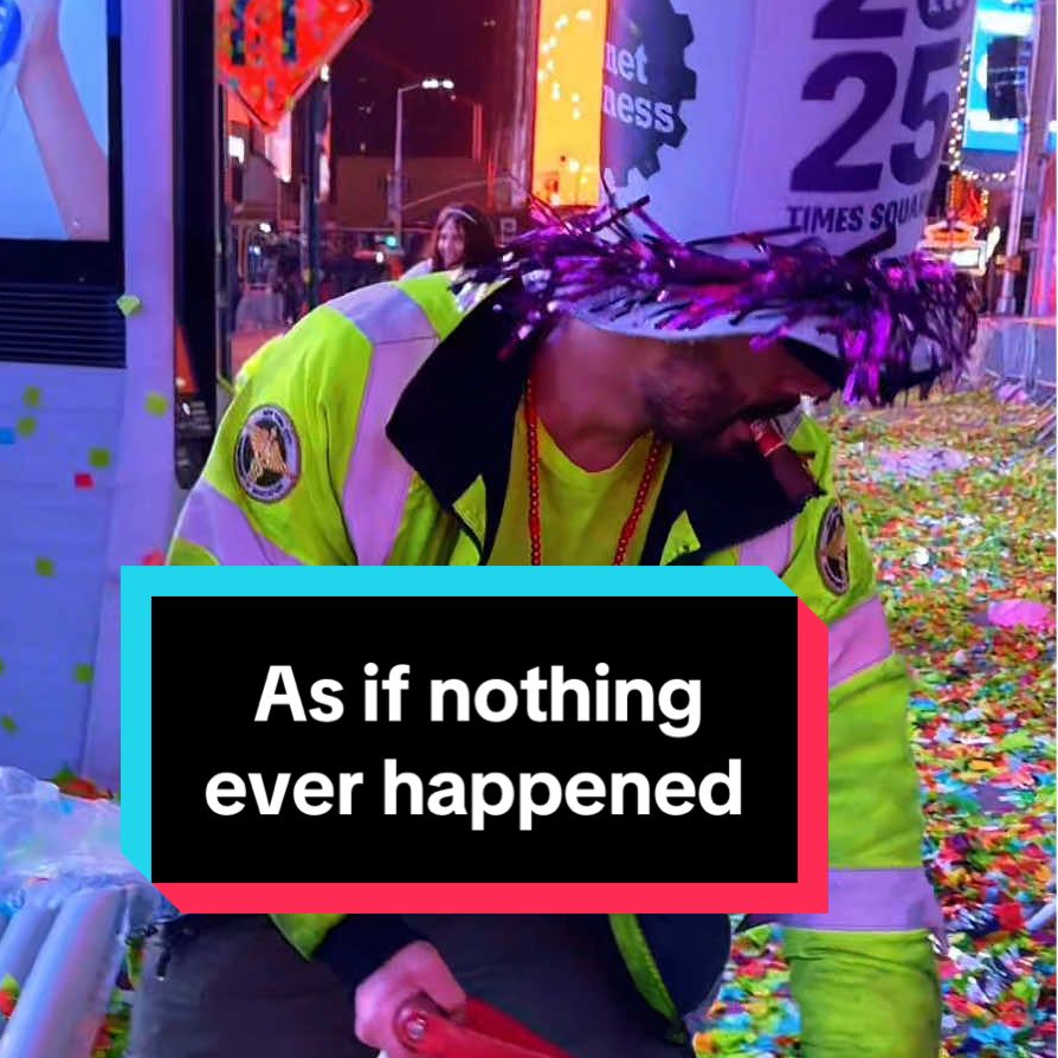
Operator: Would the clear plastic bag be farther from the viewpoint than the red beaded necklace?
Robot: Yes
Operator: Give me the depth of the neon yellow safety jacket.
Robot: I'd say 2.36 m.
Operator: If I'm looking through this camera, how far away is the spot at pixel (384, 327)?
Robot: Somewhere near 2.36 m.
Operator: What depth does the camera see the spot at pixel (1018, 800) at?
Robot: Estimated at 4.10 m.
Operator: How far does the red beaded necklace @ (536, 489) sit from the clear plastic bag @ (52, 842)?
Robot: Somewhere around 1.39 m.
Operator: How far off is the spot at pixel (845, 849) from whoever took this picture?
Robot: It's 2.39 m away.
